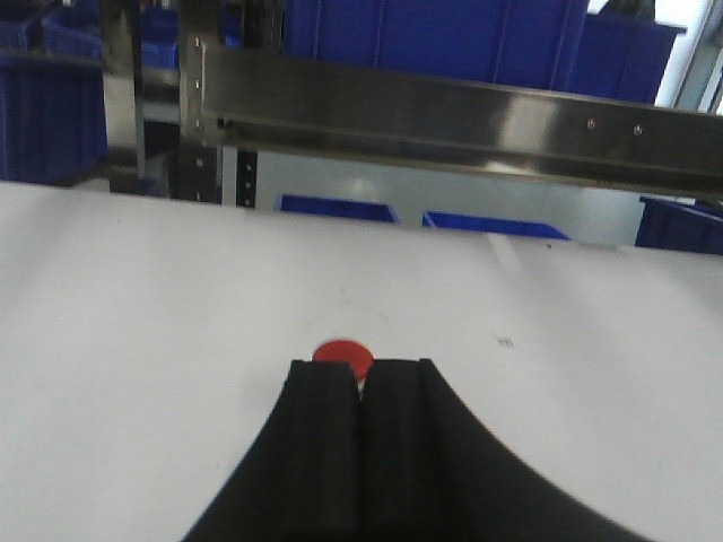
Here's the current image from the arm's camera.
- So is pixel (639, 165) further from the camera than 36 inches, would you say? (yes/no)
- No
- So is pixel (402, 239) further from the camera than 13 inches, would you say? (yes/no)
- Yes
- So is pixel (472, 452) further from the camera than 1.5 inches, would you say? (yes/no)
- Yes
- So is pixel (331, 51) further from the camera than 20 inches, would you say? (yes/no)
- Yes
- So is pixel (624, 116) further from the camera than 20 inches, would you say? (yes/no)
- Yes
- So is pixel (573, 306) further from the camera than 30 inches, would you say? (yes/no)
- No
